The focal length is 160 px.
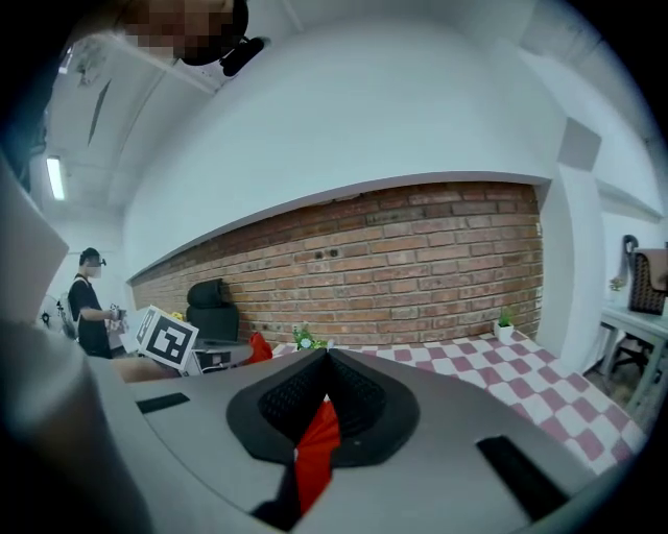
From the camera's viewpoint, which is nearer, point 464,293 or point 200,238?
point 464,293

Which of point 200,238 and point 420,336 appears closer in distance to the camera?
point 420,336

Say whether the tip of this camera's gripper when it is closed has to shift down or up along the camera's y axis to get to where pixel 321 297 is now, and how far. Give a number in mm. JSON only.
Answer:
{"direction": "down", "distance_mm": 63}

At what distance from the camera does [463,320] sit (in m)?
0.56

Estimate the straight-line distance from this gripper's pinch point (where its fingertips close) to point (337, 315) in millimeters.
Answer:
630

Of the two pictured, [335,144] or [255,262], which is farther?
[255,262]

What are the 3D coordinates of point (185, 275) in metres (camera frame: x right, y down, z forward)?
(-1.240, 0.024, 1.072)

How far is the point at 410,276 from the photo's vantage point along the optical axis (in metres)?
0.61

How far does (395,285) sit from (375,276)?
0.09m

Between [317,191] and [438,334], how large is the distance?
78.2 cm

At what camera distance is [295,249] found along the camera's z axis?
74.5cm

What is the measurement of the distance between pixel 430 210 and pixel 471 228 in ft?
0.65

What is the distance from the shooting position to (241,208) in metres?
0.65

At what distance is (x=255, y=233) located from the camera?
2.641 ft

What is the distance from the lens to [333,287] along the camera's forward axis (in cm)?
71.0

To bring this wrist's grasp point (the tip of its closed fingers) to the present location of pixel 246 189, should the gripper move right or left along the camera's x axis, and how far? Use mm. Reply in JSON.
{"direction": "left", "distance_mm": 380}

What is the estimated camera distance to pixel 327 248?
70.2 cm

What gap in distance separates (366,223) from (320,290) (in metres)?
0.36

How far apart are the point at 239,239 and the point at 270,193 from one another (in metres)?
0.40

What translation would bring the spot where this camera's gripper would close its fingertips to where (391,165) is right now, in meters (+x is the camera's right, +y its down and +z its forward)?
(0.220, -0.424, 0.354)

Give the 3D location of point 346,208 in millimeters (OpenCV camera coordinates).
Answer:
(70, -284, 658)

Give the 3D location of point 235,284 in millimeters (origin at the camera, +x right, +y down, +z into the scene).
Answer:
(-581, 69, 885)

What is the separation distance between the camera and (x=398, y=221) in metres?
0.60

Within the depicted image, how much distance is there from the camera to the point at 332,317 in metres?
0.73

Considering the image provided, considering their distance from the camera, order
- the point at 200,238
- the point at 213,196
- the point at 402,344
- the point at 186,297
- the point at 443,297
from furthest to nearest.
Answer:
the point at 186,297
the point at 200,238
the point at 213,196
the point at 402,344
the point at 443,297

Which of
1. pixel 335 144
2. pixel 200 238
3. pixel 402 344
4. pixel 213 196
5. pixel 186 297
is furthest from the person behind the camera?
pixel 186 297

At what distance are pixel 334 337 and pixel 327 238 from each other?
471 mm
